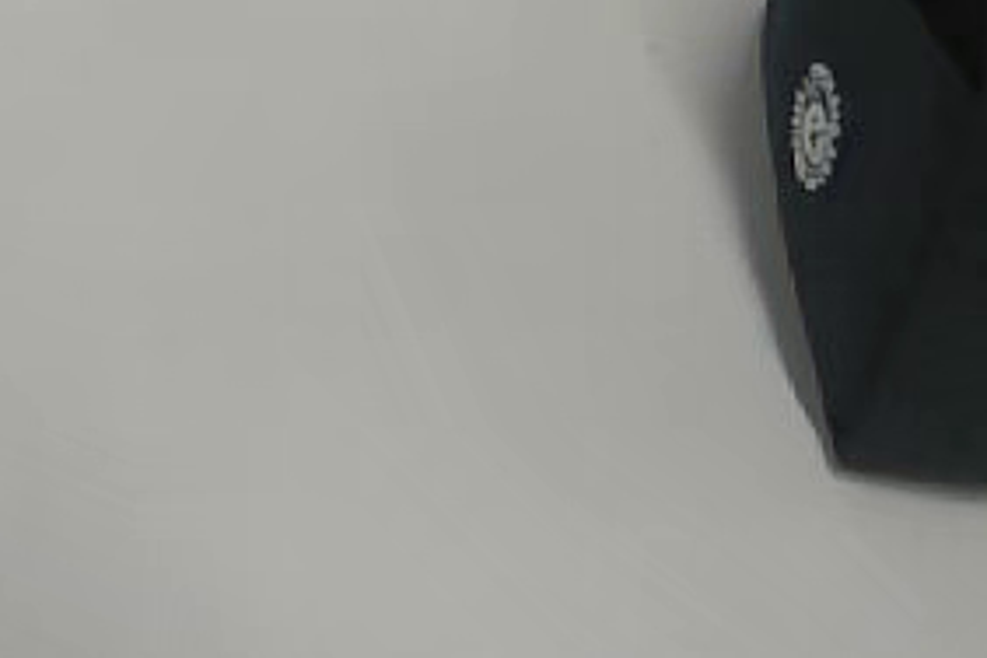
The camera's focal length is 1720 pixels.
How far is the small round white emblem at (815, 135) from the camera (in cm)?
46.4
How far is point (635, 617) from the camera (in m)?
0.403
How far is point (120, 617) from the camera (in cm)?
41.6
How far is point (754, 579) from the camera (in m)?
0.408
